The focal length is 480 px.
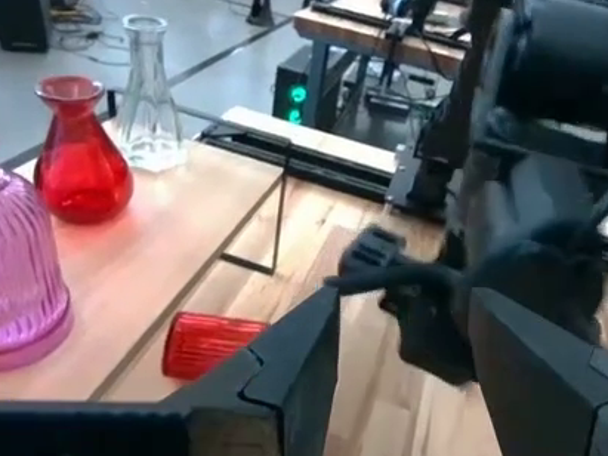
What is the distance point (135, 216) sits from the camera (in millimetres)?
414

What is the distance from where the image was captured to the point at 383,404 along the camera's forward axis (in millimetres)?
461

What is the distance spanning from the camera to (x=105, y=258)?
37.1 centimetres

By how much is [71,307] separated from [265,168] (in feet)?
0.78

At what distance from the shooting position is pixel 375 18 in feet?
5.71

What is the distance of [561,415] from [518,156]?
174mm

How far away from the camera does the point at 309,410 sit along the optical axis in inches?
2.81

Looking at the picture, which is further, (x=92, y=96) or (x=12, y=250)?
(x=92, y=96)

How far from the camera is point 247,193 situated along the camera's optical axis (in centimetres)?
46.5

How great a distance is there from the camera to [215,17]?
4459 mm

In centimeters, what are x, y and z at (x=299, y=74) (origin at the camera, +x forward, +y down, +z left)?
(221.0, -70.0, 1.4)

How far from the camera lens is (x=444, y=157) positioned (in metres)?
0.66

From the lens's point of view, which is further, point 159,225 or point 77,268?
point 159,225

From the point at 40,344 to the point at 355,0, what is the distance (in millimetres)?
1960

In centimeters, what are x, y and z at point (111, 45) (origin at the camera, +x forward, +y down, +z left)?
(353.2, -127.7, 132.6)

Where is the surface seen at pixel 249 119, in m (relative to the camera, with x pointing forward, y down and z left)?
(0.915, -0.203, 0.099)

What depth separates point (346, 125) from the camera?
2747 mm

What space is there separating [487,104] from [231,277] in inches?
16.30

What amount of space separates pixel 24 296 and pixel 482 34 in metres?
0.43

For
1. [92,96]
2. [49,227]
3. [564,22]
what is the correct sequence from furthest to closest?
[92,96] > [49,227] > [564,22]

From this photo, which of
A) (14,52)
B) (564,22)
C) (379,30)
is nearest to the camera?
(564,22)

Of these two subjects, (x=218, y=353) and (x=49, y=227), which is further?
(x=218, y=353)

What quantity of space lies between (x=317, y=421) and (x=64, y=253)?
1.106ft
